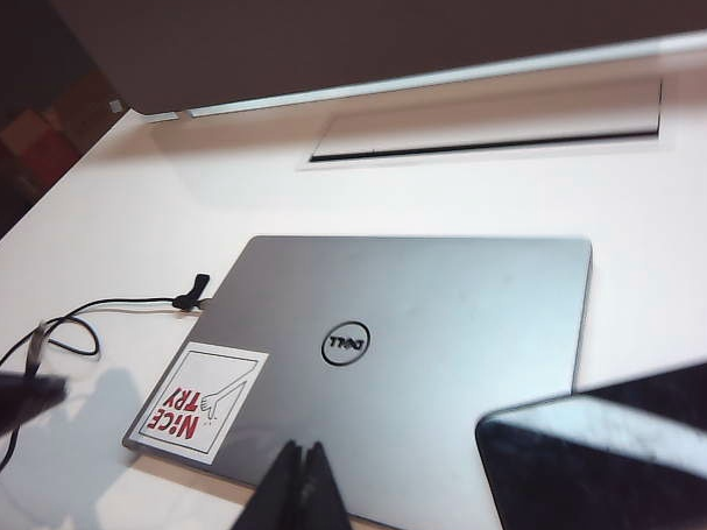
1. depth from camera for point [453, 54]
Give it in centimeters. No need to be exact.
Estimated at 61 cm.
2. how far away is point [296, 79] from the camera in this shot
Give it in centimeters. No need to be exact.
Maybe 73 cm.
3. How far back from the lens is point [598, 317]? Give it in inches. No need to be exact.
14 in from the camera.
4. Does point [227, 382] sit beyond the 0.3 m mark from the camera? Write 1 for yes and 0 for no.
1
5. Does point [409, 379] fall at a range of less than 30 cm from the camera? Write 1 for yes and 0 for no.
0
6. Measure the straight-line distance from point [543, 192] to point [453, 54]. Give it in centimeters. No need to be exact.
It comes to 24 cm.
